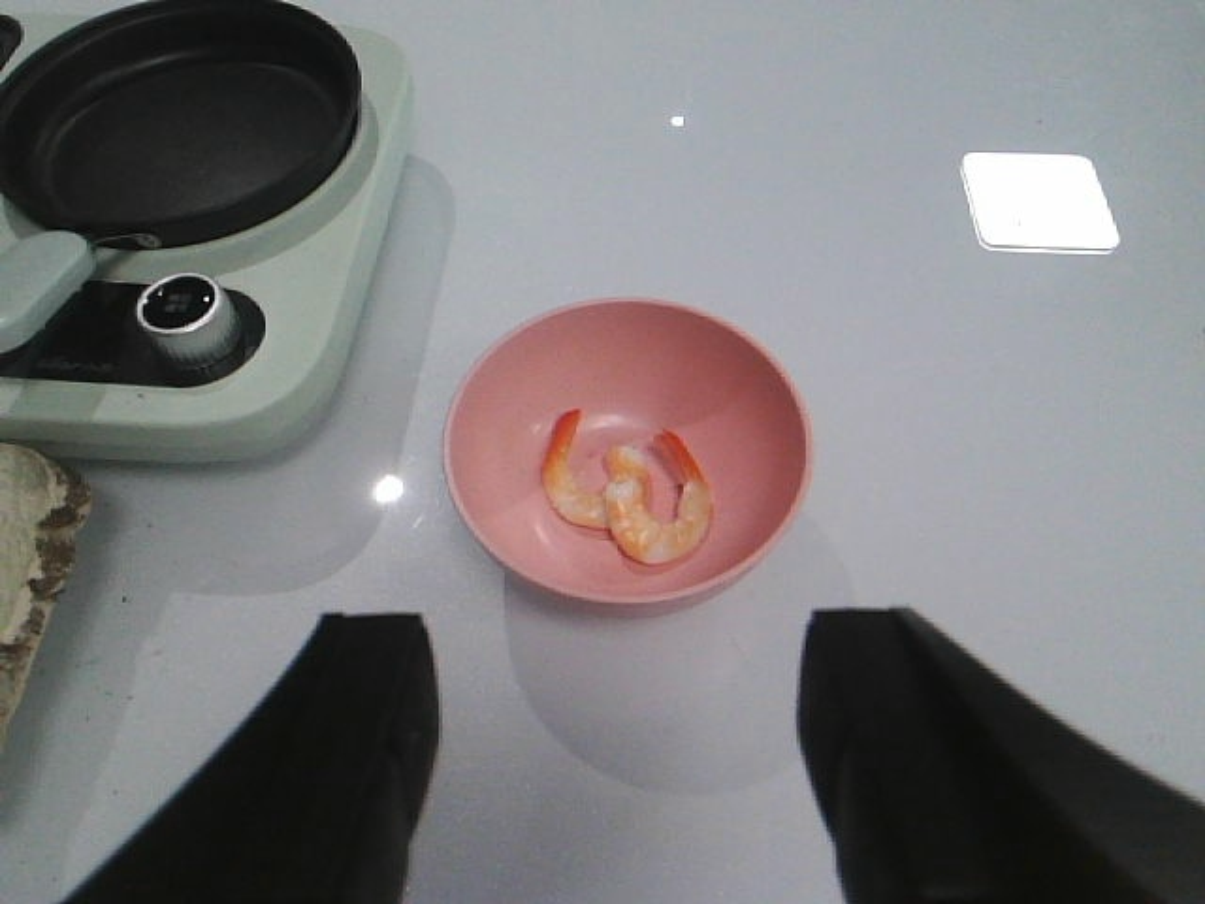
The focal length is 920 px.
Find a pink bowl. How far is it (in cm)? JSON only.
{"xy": [646, 368], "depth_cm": 39.2}
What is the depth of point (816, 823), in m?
0.319
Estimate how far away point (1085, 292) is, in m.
0.457
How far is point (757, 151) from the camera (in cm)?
52.0
